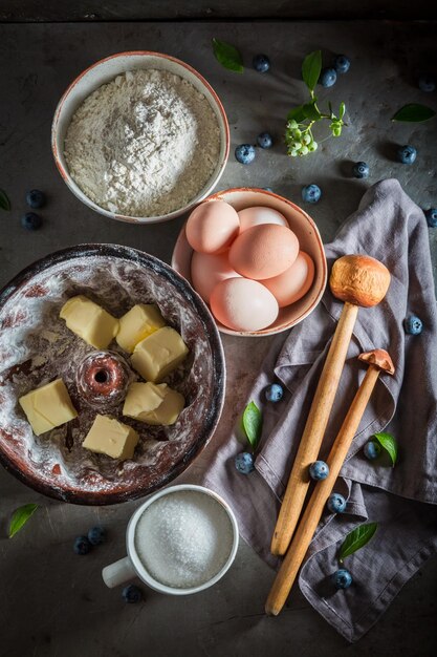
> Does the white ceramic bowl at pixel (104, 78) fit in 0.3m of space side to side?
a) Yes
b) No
a
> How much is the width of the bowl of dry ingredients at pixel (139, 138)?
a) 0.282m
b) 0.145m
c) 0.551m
b
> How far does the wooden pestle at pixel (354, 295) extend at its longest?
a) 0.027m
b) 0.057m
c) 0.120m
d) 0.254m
d
